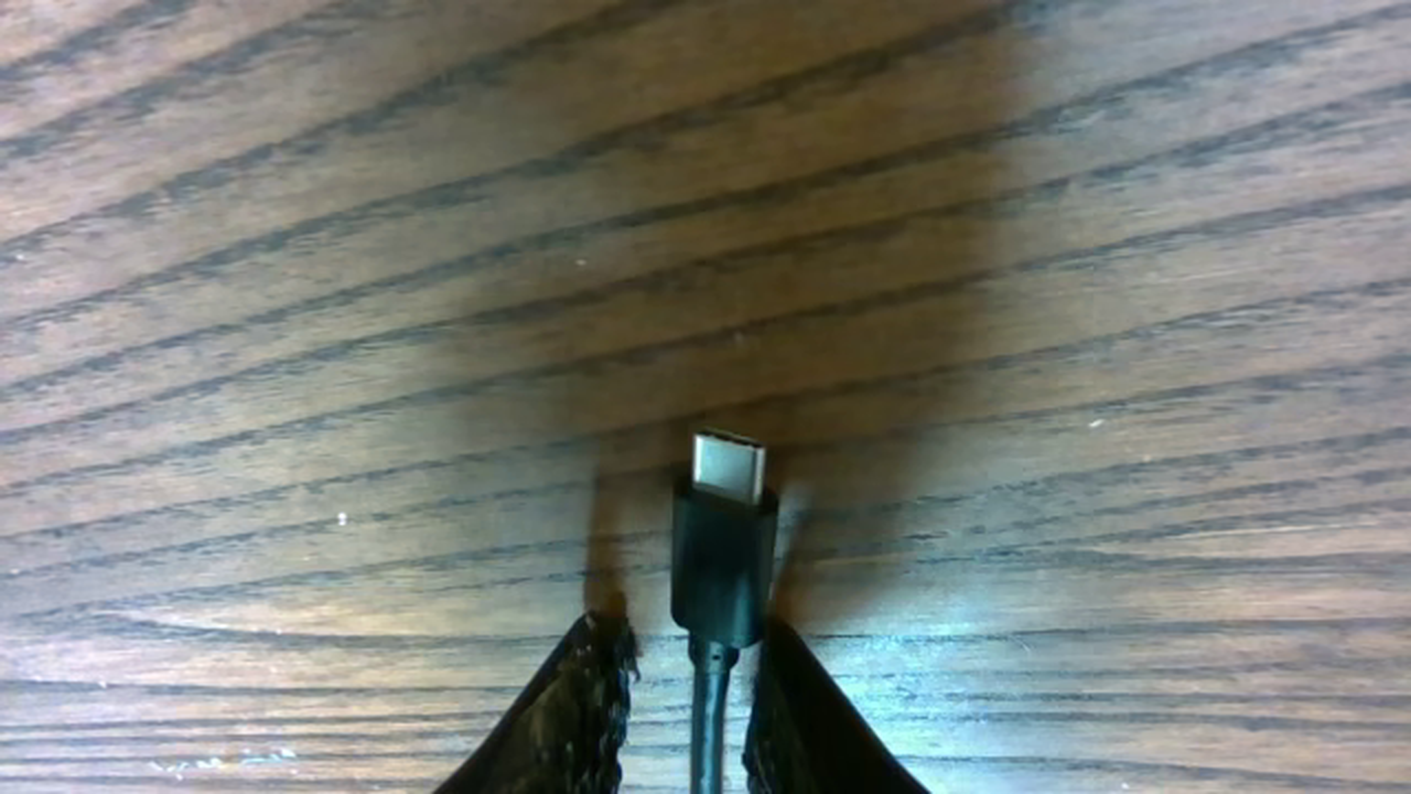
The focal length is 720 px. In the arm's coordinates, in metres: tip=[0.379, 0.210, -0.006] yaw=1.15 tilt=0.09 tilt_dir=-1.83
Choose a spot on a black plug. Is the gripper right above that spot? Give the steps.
Black plug: pixel (728, 508)
Going straight down, the gripper lands at: (697, 656)
Gap right in the image ≈ 0.004 m
Gap up in the image ≈ 0.025 m
Image right, in the arm's axes = (cos(yaw), sin(yaw)) = (cos(1.15), sin(1.15)) = (0.408, 0.913)
Image up, in the arm's axes = (-sin(yaw), cos(yaw)) = (-0.913, 0.408)
Move = gap right × image right + gap up × image up = 0.004 × (0.408, 0.913) + 0.025 × (-0.913, 0.408) = (-0.021, 0.014) m
Target = tip + move = (0.379, 0.210) + (-0.021, 0.014) = (0.358, 0.224) m
Length of the move = √((-0.021)² + 0.014²) = 0.025 m
Lined up (within 0.02 m)? 0.025 ≥ 0.02, so no
